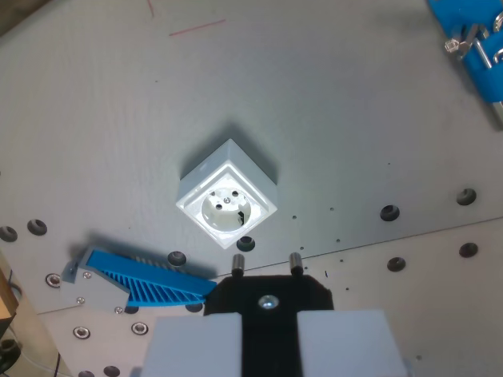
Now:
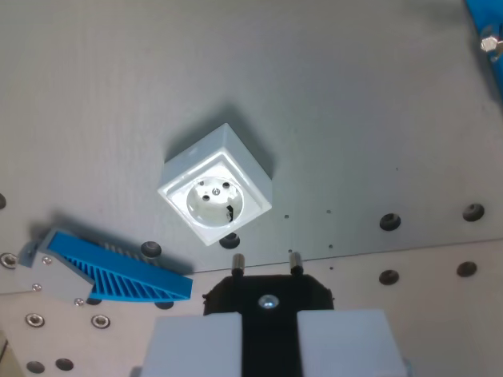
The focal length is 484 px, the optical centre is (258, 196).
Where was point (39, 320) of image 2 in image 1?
[85, 332]
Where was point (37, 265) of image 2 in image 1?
[79, 280]
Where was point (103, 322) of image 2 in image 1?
[142, 329]
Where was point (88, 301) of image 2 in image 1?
[126, 310]
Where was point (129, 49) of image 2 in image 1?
[140, 85]
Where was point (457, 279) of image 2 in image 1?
[461, 261]
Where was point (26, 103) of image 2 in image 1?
[57, 140]
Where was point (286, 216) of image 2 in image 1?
[294, 217]
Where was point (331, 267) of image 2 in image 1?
[341, 260]
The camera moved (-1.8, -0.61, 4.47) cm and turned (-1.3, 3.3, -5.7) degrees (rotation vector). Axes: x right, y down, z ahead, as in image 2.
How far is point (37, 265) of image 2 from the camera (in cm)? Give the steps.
Same point in image 1: (79, 280)
Lens distortion: small
With the camera's turn undone = (79, 280) rotated by (1.3, -3.3, 5.7) degrees = (40, 251)
Shift in y = 251 - 265 = -14 px
Pixels from centre = 251 - 196 = 55 px
Depth = (focal length * move down - pixels from centre * move ahead) / shift = (484 * (-0.61) - 55 * 4.47) / (-14) = (-295.24 - 245.85) / (-14) = -541.09 / (-14) = 38.6 cm
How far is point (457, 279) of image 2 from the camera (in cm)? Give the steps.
Same point in image 1: (461, 261)
Lens distortion: small
With the camera's turn undone = (461, 261) rotated by (1.3, -3.3, 5.7) degrees = (422, 267)
Shift in x = 422 - 457 = -35 px
Pixels from centre = 422 - 258 = 164 px
Depth = (focal length * move right - pixels from centre * move ahead) / shift = (484 * (-1.8) - 164 * 4.47) / (-35) = (-871.2 - 733.08) / (-35) = -1604.28 / (-35) = 45.8 cm
